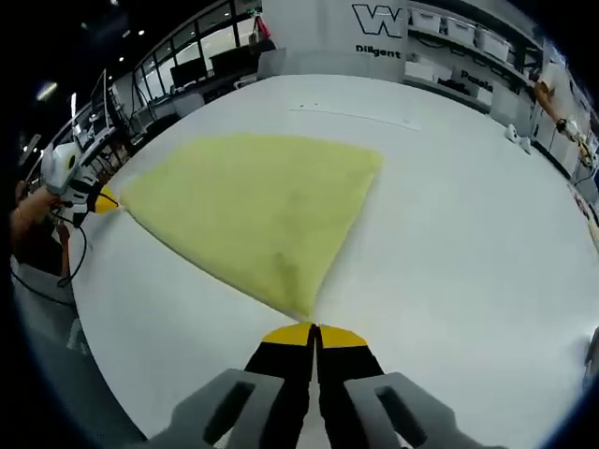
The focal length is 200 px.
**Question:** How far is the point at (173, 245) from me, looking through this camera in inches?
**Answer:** 6.7

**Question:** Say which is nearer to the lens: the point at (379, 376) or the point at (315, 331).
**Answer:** point at (379, 376)

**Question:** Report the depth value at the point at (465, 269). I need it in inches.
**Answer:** 5.4

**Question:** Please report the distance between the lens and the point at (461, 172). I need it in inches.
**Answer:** 8.6

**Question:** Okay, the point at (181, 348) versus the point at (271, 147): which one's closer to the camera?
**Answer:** point at (181, 348)

